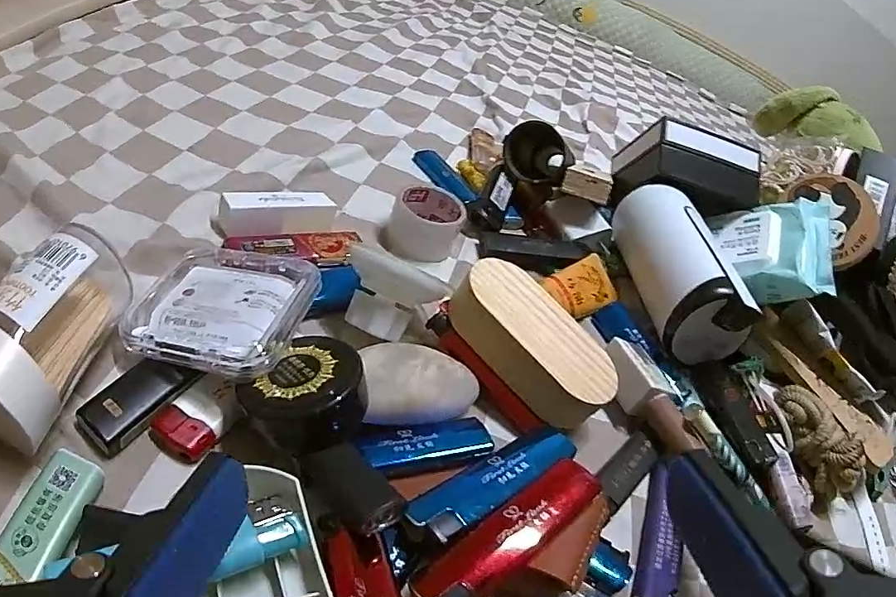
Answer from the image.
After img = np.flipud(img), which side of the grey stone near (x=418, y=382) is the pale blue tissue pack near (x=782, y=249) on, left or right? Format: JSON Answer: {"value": "right"}
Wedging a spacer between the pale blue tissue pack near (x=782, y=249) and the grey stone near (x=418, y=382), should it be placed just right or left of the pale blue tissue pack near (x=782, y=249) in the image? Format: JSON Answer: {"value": "left"}
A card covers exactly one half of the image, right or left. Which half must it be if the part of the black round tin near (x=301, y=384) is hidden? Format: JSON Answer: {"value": "left"}
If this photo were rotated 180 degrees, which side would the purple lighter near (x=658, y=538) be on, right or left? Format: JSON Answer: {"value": "left"}
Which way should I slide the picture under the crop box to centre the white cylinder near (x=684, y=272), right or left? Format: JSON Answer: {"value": "left"}
